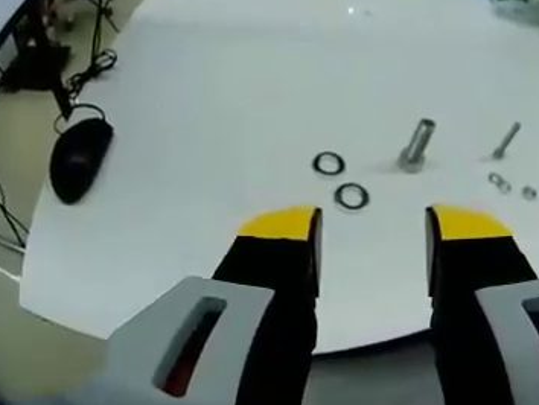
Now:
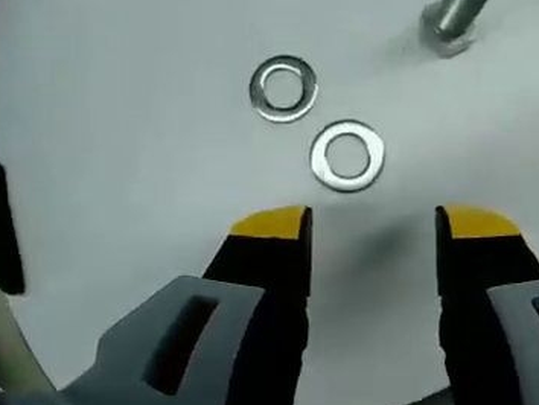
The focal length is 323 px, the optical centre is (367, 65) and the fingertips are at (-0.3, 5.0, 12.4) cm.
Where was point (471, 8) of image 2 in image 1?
[420, 147]
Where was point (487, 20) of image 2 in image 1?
[436, 161]
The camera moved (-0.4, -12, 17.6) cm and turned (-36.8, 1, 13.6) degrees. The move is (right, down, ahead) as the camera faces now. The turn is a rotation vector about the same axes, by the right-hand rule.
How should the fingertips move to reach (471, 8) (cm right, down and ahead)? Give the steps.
Match in image 1: (420, 147)
Lens distortion: small
Without the rotation = (420, 147) rotated by (36.8, -1, -13.6) degrees = (410, -83)
Parallax in y = -83 − 8 = -91 px
Pixels from centre = -83 − 65 = -148 px
Depth = (focal length × move down − pixels from centre × move ahead) ÷ parallax = (323 × (-12) − (-148) × 17.6) ÷ (-91) = (-3876 − (-2604.8)) ÷ (-91) = -1271.2 ÷ (-91) = 14.0 cm
Right of the camera ≈ 4.7 cm
Down from the camera ≈ -2.6 cm
Offset = (right, down, depth) − fingertips = (4.7, -2.6, 14.0) − (-0.3, 5.0, 12.4) = (5.0, -7.6, 1.6) cm
Between the fingers? no
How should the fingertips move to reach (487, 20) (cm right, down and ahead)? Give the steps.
Match in image 1: (436, 161)
Lens distortion: too large to triangulate
Depth ≈ 19.2 cm
Right of the camera ≈ 7.5 cm
Down from the camera ≈ -2.8 cm
Offset = (right, down, depth) − fingertips = (7.5, -2.8, 19.2) − (-0.3, 5.0, 12.4) = (7.8, -7.8, 6.8) cm
Between the fingers? no
